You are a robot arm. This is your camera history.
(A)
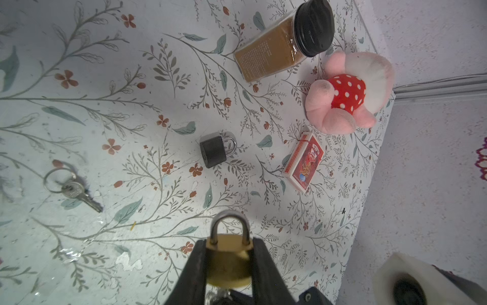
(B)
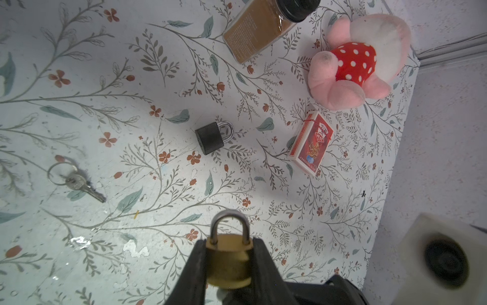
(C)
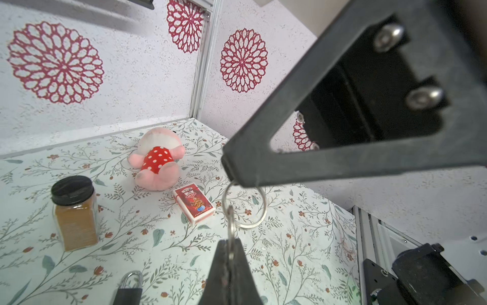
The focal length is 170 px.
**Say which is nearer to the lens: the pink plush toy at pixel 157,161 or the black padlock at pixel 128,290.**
The black padlock

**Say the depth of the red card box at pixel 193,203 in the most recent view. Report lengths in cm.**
37.3 cm

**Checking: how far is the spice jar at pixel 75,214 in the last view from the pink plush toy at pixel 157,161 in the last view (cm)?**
17.5 cm

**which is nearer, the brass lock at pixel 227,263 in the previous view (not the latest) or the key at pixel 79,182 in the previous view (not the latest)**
The brass lock

